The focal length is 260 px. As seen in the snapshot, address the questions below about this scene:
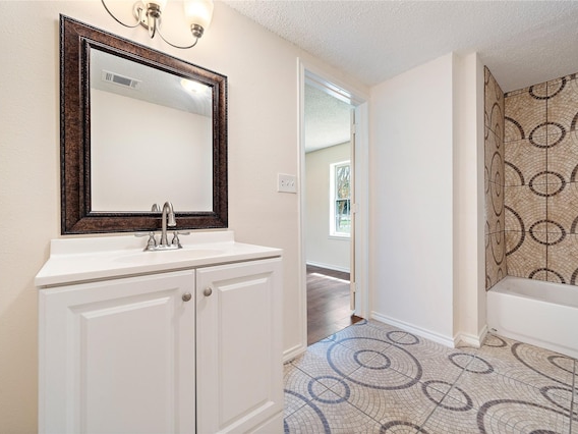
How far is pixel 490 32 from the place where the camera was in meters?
1.68

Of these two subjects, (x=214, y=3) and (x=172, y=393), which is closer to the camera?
(x=172, y=393)

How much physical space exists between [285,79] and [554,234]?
9.16ft

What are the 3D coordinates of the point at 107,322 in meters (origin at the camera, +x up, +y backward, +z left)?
(-0.30, -0.74, 0.51)

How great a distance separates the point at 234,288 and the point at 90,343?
0.44 metres

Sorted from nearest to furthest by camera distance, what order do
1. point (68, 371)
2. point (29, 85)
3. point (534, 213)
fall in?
point (68, 371) < point (29, 85) < point (534, 213)

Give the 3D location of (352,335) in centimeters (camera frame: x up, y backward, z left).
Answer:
(-97, -209, -52)

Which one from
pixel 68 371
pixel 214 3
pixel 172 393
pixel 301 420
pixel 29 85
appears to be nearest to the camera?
pixel 68 371

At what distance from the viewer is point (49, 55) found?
41.0 inches

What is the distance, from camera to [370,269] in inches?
95.8

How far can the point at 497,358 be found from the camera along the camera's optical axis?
1.72 metres

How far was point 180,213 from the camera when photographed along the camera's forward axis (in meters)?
1.36

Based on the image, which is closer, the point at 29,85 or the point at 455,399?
the point at 29,85

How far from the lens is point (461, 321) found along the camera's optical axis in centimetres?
199

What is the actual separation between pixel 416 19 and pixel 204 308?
6.55ft

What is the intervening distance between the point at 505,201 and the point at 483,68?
53.3 inches

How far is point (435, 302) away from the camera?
200 cm

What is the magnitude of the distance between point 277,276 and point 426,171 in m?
1.59

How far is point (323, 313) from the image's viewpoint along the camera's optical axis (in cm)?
260

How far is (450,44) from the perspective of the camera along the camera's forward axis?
1810 millimetres

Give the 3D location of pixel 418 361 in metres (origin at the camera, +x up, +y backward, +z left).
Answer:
(-0.97, -1.71, -0.87)

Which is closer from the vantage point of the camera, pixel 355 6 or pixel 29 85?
pixel 29 85

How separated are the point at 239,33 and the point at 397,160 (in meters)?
1.54
